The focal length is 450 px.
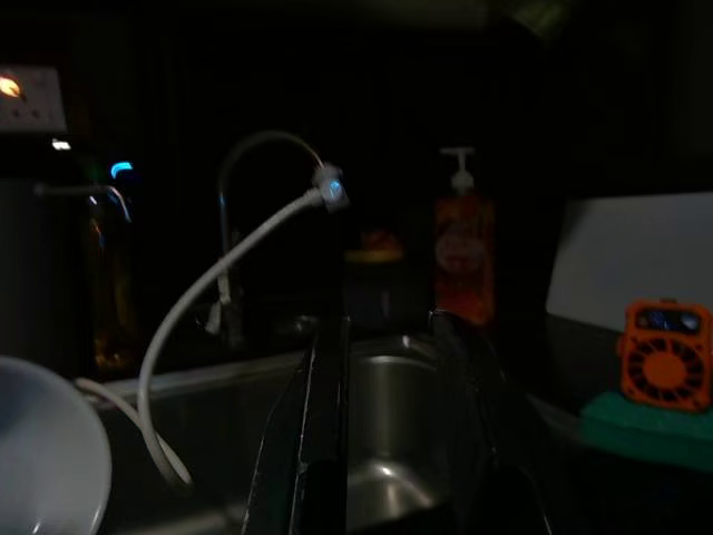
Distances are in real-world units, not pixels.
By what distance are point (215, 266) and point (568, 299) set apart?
1.760 ft

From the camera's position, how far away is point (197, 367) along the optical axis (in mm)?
624

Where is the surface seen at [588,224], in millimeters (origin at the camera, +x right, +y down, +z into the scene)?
(360, -54, 704)

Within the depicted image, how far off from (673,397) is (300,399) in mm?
425

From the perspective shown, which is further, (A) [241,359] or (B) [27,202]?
(A) [241,359]

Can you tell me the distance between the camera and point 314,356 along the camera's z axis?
0.083 m

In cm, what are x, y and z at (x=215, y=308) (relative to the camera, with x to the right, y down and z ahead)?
(-20.6, 7.0, 64.1)

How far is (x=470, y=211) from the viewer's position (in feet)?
2.245

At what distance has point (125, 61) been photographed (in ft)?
2.095

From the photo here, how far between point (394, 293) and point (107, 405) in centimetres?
43.5

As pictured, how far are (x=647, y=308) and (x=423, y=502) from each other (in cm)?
38.1

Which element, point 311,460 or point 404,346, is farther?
point 404,346

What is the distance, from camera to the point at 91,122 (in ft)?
2.068

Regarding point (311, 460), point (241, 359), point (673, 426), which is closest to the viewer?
point (311, 460)

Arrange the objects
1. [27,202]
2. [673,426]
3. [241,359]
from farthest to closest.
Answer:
1. [241,359]
2. [27,202]
3. [673,426]

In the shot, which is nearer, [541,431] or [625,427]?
[541,431]

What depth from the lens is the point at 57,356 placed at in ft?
1.764

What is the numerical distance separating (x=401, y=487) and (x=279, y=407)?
0.633 metres

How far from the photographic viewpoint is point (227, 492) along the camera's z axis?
615 mm

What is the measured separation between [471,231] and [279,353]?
0.341m

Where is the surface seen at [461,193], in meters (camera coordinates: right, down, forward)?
(0.159, -0.102, 0.702)

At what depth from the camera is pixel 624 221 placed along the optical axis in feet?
2.162

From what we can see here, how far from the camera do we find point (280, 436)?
0.222 ft
